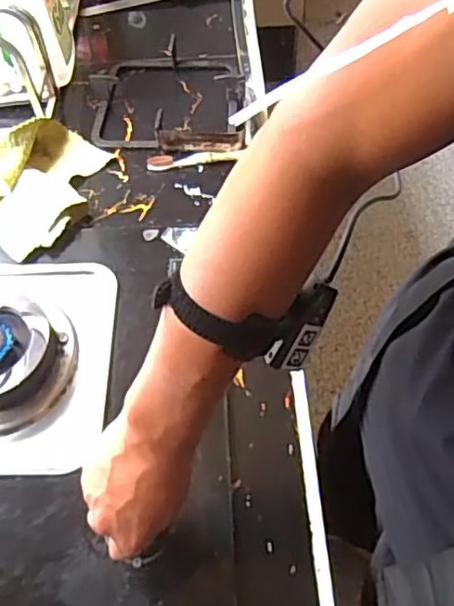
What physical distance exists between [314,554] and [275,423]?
109mm

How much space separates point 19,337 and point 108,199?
0.221m

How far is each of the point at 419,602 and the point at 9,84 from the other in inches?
31.44

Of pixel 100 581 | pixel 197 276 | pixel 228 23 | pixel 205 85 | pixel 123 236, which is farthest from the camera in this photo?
pixel 228 23

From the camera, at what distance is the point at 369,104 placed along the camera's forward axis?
29.1cm

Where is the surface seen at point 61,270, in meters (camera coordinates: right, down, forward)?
(-0.192, -0.041, 0.711)

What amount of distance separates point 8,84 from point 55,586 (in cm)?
66.7

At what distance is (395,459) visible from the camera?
1.617 feet

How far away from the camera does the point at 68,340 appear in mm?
665

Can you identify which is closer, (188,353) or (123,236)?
(188,353)

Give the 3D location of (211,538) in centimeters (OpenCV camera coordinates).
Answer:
(-1.7, 18.9, 58.1)

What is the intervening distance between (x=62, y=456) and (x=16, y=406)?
7.1 cm

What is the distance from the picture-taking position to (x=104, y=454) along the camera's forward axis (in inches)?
18.96

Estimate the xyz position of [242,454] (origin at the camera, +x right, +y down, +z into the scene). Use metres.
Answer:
(0.011, 0.130, 0.615)

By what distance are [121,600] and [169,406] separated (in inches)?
7.93

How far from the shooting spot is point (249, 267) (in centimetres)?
36.3

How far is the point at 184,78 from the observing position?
0.931m

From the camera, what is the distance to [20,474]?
593mm

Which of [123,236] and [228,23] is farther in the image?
[228,23]

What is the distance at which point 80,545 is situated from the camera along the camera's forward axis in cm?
56.5

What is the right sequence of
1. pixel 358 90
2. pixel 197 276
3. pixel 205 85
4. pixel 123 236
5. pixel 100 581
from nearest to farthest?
pixel 358 90 → pixel 197 276 → pixel 100 581 → pixel 123 236 → pixel 205 85

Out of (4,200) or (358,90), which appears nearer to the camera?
(358,90)

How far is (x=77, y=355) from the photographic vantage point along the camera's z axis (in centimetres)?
65.9
